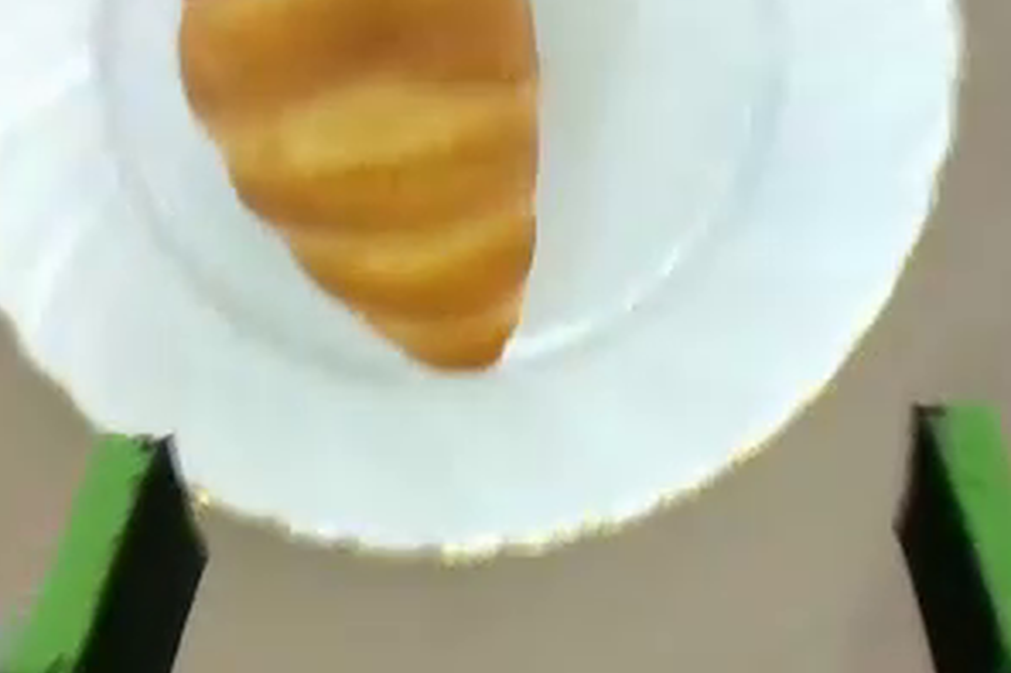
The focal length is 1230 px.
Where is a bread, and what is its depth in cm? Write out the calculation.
Position in the image: (360, 56)
Edges: (182, 10), (527, 10)
Size in the image = 527 − 182 = 345 px
Physical size ≈ 6.5 cm
Depth = focal length × physical size ÷ size in the image = 1230 × 6.5 ÷ 345 = 23.2 cm
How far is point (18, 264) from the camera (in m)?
0.26
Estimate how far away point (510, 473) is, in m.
0.28
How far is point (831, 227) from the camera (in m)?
0.26
